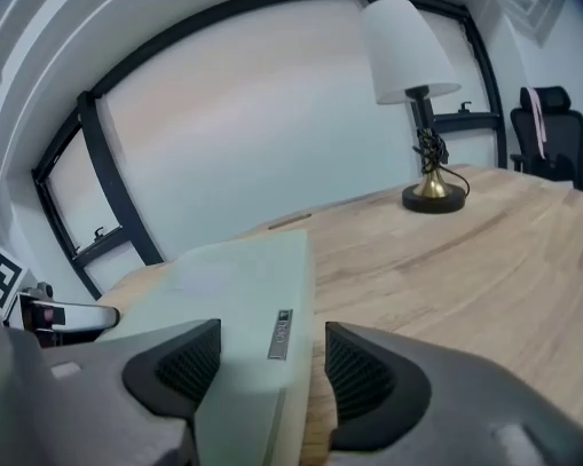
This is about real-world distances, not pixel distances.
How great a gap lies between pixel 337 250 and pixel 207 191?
741 millimetres

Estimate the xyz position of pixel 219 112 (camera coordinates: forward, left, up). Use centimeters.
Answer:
(65.8, 31.3, 55.0)

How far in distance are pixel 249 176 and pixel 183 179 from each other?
0.333m

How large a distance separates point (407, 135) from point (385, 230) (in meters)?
0.827

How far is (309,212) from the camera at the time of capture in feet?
1.535

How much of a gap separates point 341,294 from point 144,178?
1.049 meters

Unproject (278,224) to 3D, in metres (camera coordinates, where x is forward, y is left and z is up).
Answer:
(0.453, 0.033, 0.021)

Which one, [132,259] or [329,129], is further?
[132,259]

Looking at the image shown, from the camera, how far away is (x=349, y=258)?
0.242 meters

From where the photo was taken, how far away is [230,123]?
68.2 centimetres

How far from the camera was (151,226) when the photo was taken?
2.672ft

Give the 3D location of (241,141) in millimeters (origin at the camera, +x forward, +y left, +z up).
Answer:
(717, 221, 418)

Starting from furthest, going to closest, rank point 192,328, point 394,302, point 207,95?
point 207,95 > point 394,302 > point 192,328

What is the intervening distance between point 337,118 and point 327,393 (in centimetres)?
91.0

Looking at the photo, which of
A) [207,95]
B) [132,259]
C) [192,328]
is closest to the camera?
[192,328]

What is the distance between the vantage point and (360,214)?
0.361m

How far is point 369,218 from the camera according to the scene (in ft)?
1.092

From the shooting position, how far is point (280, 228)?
1.430ft

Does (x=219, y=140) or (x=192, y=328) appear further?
(x=219, y=140)

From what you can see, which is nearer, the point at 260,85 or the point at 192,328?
the point at 192,328

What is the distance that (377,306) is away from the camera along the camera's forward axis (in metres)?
0.158

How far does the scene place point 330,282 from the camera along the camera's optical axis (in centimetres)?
21.0

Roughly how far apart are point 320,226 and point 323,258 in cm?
12.0
